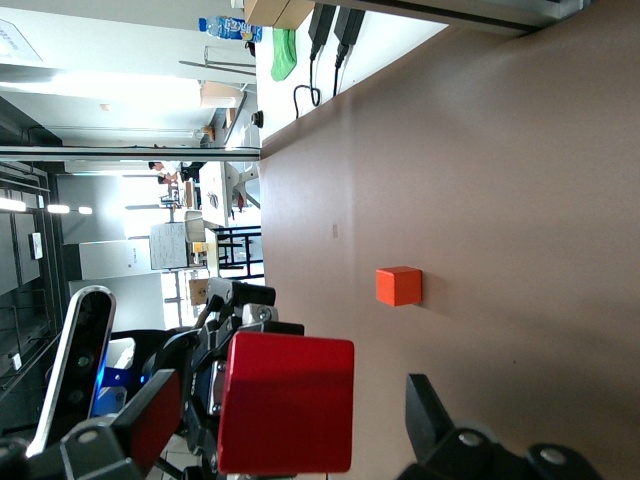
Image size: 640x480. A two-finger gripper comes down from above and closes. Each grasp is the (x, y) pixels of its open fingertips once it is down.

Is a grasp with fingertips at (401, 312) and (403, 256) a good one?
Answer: Yes

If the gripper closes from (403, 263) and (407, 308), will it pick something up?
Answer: Yes

